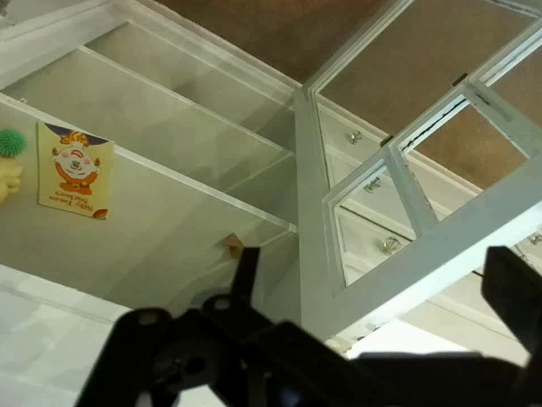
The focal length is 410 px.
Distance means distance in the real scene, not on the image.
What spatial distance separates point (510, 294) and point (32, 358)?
314mm

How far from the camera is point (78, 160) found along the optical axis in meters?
0.644

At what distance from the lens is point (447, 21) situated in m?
1.119

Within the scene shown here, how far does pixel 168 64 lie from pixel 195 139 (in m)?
0.328

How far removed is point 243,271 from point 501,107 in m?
0.450

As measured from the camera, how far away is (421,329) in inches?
23.64

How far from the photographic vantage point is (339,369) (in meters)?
0.082

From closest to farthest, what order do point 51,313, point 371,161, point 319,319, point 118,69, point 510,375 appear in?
point 510,375 < point 51,313 < point 319,319 < point 371,161 < point 118,69

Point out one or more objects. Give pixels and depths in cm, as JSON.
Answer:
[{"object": "small spiky green ball", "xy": [9, 143], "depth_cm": 61.5}, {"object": "card", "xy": [75, 170], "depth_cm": 65.3}]

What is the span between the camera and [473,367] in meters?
0.090

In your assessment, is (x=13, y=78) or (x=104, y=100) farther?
(x=104, y=100)

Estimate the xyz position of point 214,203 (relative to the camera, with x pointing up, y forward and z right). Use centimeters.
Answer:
(0.0, 67.6, -9.0)

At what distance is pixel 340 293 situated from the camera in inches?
17.25

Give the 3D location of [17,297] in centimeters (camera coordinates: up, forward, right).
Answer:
(-7.2, 33.2, -19.5)

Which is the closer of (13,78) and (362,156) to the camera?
(13,78)

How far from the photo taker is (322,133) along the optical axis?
0.886 metres

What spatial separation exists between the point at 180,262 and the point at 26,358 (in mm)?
438

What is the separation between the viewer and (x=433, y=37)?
1147 mm
